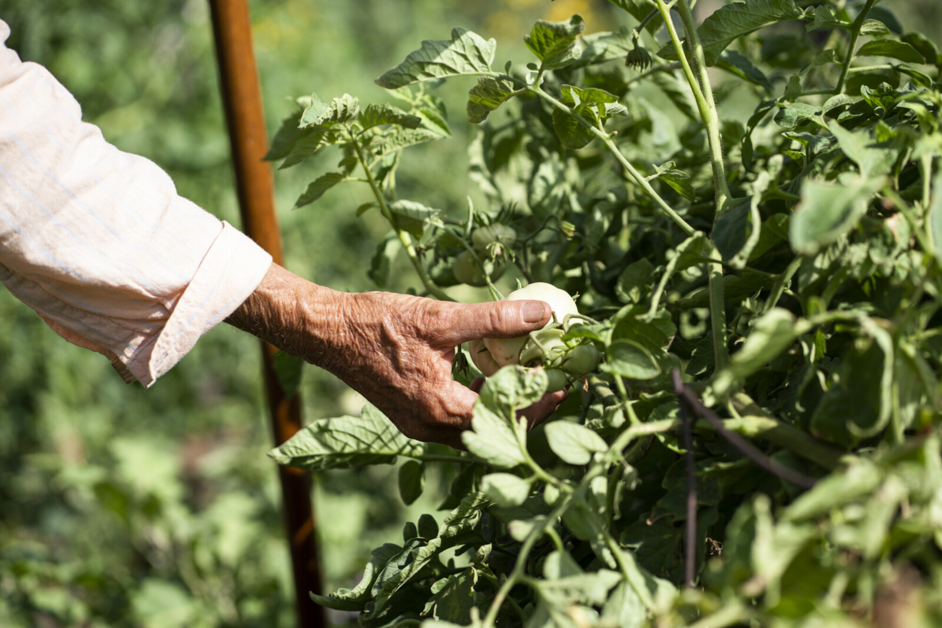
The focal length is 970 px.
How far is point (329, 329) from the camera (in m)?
0.659
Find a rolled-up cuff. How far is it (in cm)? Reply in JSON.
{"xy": [202, 302], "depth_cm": 66.3}
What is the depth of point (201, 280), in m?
0.658
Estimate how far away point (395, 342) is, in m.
0.640
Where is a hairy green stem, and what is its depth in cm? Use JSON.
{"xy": [395, 228], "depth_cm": 70.3}
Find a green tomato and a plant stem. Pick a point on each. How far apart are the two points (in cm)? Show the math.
Green tomato: pixel (530, 293), depth ≈ 61.0 cm
Plant stem: pixel (620, 158), depth ≈ 58.5 cm
Difference in the image plane ≈ 9.6 cm
Depth difference = 61.0 − 58.5 = 2.5 cm
Total distance = √(difference in the image plane² + depth difference²) = √(9.6² + 2.5²) = 9.9 cm
